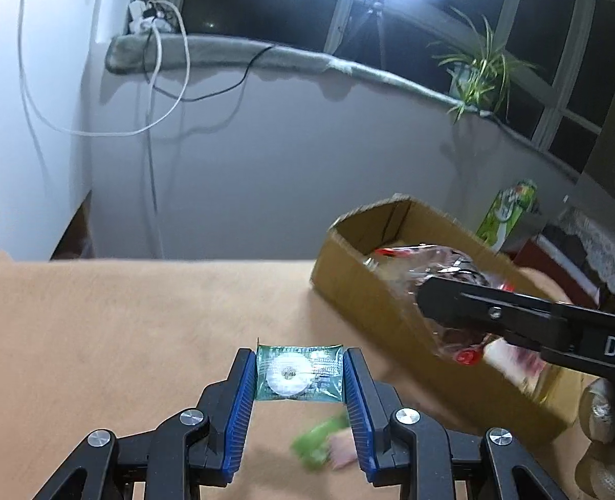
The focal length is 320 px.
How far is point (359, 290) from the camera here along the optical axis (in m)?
0.238

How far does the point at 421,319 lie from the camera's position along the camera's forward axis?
0.147m

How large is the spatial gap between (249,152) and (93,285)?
1.551 feet

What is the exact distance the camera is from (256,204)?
0.701m

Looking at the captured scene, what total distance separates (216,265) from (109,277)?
0.320ft

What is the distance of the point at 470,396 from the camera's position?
19.4cm

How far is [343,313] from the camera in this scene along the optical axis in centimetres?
26.7

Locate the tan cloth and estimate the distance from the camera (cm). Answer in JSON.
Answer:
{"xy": [100, 345], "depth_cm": 17.9}

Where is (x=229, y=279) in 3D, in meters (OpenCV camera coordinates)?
(-0.067, 0.025, 0.265)

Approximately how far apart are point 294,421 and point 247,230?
1.948 ft

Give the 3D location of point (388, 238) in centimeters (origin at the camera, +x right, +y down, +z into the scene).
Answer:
(9.6, -1.5, 36.8)

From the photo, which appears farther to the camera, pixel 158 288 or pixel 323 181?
pixel 323 181

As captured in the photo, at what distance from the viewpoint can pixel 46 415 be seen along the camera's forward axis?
0.407 ft

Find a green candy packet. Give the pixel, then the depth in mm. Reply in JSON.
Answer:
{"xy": [298, 378], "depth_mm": 114}

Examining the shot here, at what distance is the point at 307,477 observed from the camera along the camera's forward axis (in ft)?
0.491

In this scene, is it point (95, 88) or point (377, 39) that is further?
point (377, 39)

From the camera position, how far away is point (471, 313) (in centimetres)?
12.4

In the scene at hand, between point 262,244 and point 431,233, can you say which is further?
point 262,244

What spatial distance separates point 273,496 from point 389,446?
0.384 feet
